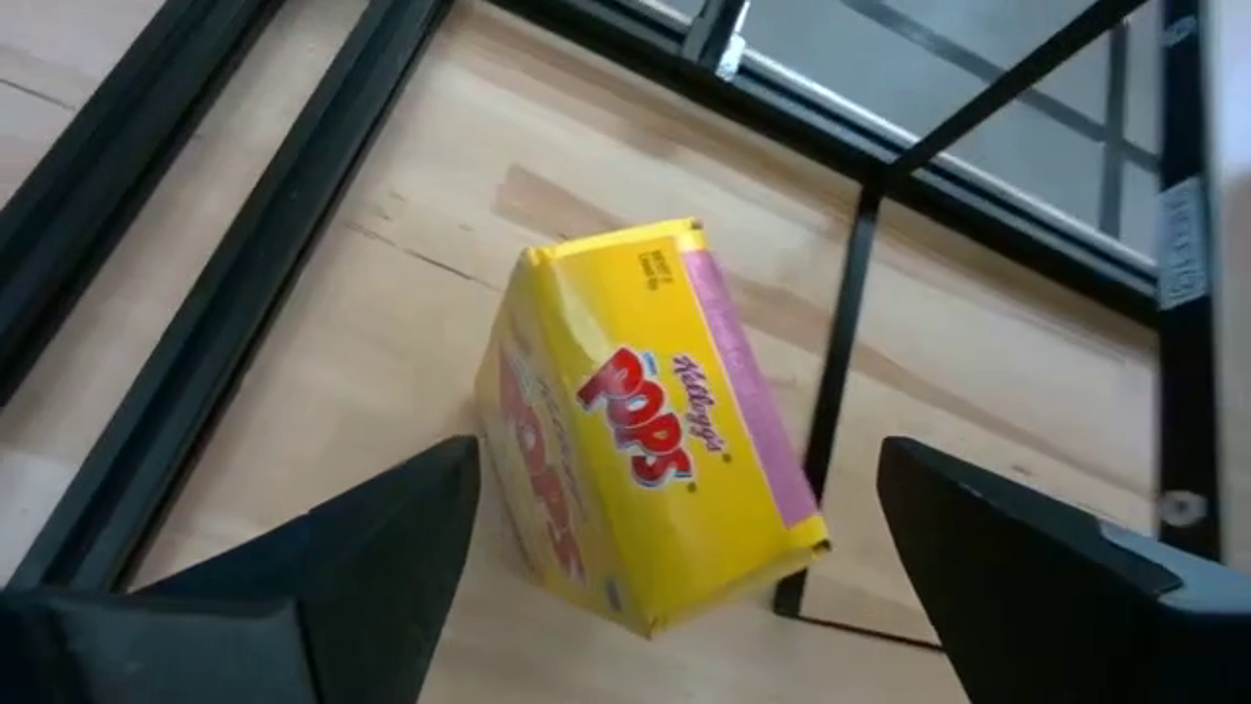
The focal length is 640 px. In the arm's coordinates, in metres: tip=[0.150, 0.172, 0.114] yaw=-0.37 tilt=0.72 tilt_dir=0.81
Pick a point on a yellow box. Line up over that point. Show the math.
Yellow box: at (655, 423)
Going straight down, the gripper lands at: (687, 467)
Error right in the picture ~ -0.005 m
Error up in the picture ~ 0.008 m
Picture right, in the arm's axes = (cos(yaw), sin(yaw)) = (cos(-0.37), sin(-0.37)) = (0.932, -0.362)
Picture up, in the arm's axes = (-sin(yaw), cos(yaw)) = (0.362, 0.932)
Move = error right * picture right + error up * picture up = -0.005 * (0.932, -0.362) + 0.008 * (0.362, 0.932) = (-0.002, 0.009) m
New position = tip + move = (0.150, 0.172) + (-0.002, 0.009) = (0.148, 0.181) m
Length of the move = sqrt((-0.002)**2 + 0.009**2) = 0.009 m
Lined up to begin with (within 0.02 m)? 0.009 < 0.02, so yes
